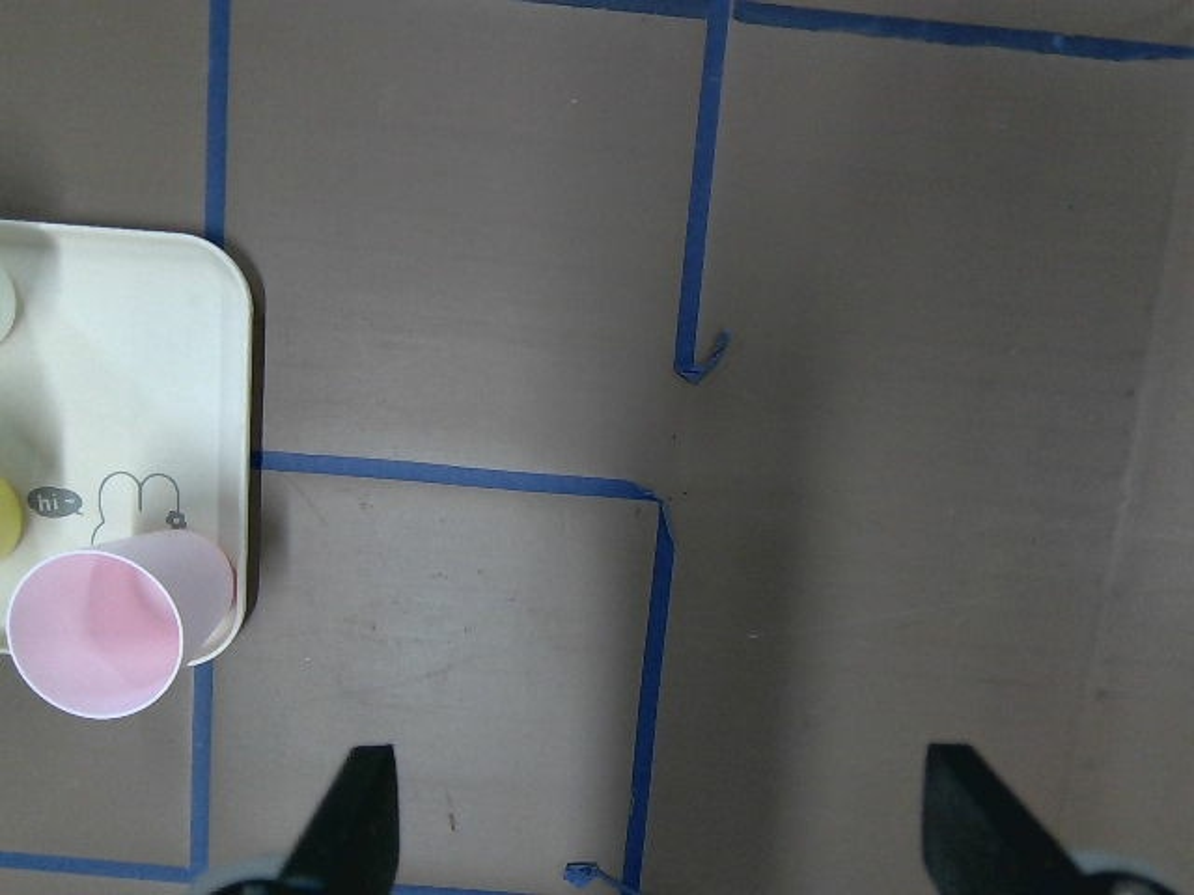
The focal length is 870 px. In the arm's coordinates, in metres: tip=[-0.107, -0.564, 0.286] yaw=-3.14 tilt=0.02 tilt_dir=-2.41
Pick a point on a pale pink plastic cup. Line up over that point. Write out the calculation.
Pale pink plastic cup: at (105, 619)
Spot straight below the gripper: (620, 505)
Gap right in the picture ≈ -0.258 m
Gap up in the picture ≈ -0.048 m
Picture right, in the arm's axes = (cos(yaw), sin(yaw)) = (cos(-3.14), sin(-3.14)) = (-1.000, -0.002)
Picture up, in the arm's axes = (-sin(yaw), cos(yaw)) = (0.002, -1.000)
Move = gap right * picture right + gap up * picture up = -0.258 * (-1.000, -0.002) + (-0.048) * (0.002, -1.000) = (0.258, 0.049) m
Target = tip + move = (-0.107, -0.564) + (0.258, 0.049) = (0.151, -0.515) m
Length of the move = sqrt(0.258^2 + 0.049^2) = 0.263 m
Already lined up (within 0.02 m)? 0.263 >= 0.02, so no
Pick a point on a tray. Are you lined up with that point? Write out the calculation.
Tray: at (125, 355)
Spot straight below the gripper: (620, 505)
Gap right in the picture ≈ -0.251 m
Gap up in the picture ≈ 0.083 m
Picture right, in the arm's axes = (cos(yaw), sin(yaw)) = (cos(-3.14), sin(-3.14)) = (-1.000, -0.002)
Picture up, in the arm's axes = (-sin(yaw), cos(yaw)) = (0.002, -1.000)
Move = gap right * picture right + gap up * picture up = -0.251 * (-1.000, -0.002) + 0.083 * (0.002, -1.000) = (0.251, -0.082) m
Target = tip + move = (-0.107, -0.564) + (0.251, -0.082) = (0.144, -0.646) m
Length of the move = sqrt(0.251^2 + (-0.082)^2) = 0.264 m
Lined up (within 0.02 m)? 0.264 >= 0.02, so no
